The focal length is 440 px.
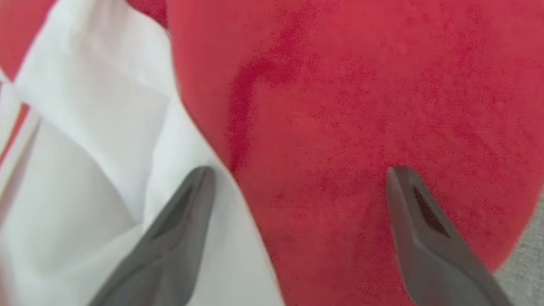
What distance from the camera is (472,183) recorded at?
0.103m

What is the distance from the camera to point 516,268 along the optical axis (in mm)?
107

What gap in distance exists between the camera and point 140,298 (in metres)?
0.072

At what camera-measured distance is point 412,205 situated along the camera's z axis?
3.41 inches

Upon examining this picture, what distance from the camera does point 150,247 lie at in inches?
3.16

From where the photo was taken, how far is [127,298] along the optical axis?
72mm

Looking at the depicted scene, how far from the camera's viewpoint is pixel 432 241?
0.256 ft

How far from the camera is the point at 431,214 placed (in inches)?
3.38
